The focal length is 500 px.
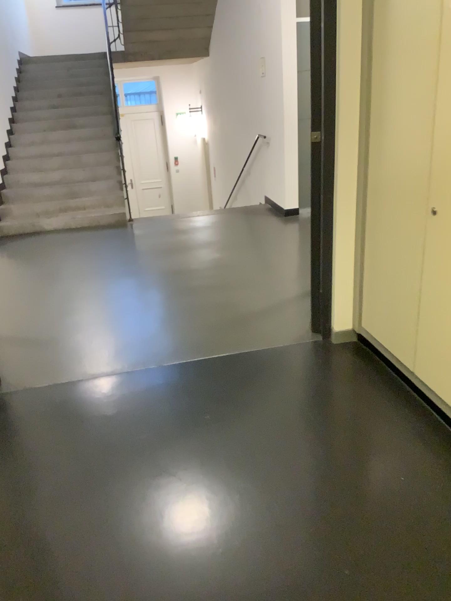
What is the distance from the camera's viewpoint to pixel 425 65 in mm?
1924

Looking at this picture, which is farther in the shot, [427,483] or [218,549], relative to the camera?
[427,483]

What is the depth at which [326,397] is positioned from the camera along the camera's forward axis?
2.51 metres

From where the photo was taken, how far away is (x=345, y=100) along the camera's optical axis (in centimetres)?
250

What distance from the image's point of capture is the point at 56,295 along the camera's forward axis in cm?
414

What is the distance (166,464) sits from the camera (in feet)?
7.02

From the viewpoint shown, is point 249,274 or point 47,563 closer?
point 47,563

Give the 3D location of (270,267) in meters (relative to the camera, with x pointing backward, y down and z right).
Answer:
(-4.39, -0.23, 0.40)

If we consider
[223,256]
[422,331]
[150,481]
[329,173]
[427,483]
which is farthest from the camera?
[223,256]

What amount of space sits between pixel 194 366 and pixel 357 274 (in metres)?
1.07

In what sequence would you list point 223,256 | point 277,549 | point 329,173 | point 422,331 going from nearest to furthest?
point 277,549
point 422,331
point 329,173
point 223,256

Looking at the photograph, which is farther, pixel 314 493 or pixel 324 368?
pixel 324 368

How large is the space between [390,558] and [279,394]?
3.38 feet

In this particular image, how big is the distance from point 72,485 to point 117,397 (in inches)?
25.8

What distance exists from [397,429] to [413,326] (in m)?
0.47

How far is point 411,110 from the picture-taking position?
2062 millimetres

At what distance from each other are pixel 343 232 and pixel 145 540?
5.93ft

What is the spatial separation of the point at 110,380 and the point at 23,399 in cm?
47

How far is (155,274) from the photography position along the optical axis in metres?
4.47

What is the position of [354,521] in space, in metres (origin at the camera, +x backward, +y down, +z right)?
(-1.78, 0.80, 0.46)

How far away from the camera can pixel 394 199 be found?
90.7 inches

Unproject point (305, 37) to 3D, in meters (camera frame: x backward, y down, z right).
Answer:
(-2.57, -1.31, 0.41)

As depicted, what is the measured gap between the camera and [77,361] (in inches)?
121
